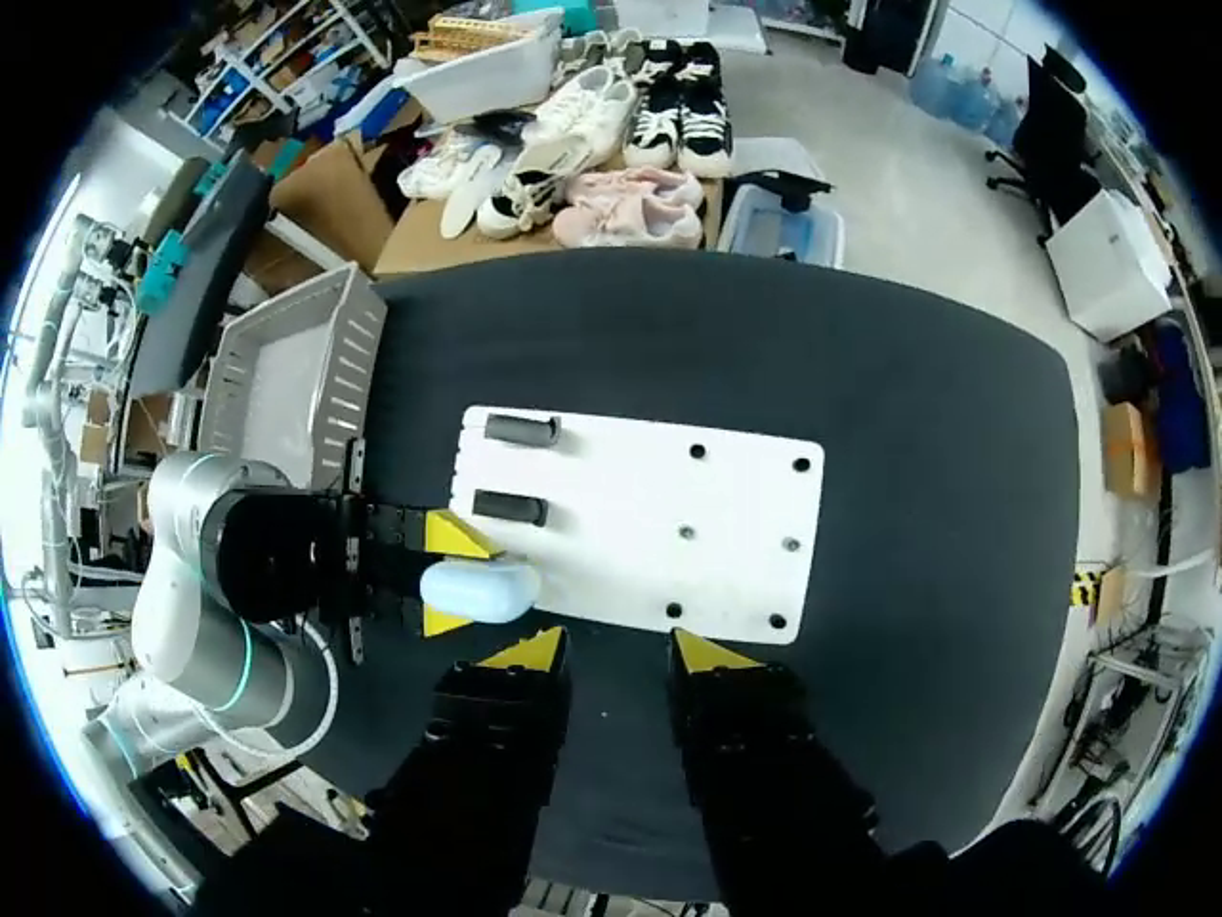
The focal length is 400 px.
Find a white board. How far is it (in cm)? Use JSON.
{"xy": [655, 530], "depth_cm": 29.7}
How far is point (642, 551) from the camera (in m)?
0.30
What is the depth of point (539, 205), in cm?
58.9
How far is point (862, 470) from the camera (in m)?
0.28
